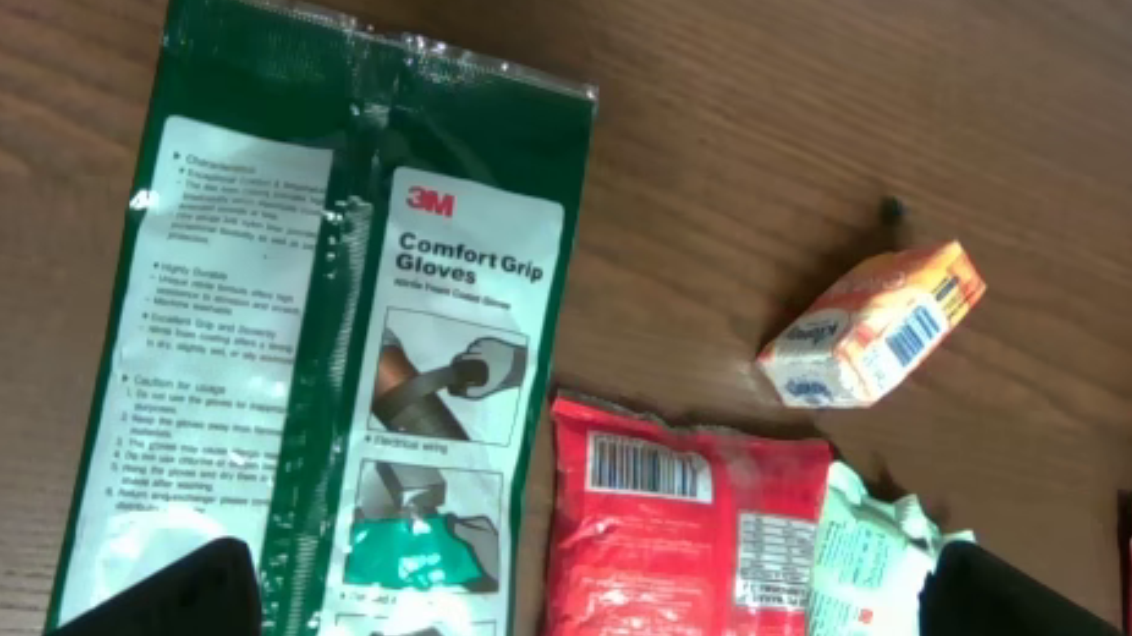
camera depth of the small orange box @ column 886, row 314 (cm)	28.0
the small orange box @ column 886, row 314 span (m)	0.086
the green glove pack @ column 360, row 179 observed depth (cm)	25.5
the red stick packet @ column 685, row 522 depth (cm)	26.6
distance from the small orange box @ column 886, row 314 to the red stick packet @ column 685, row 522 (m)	0.102
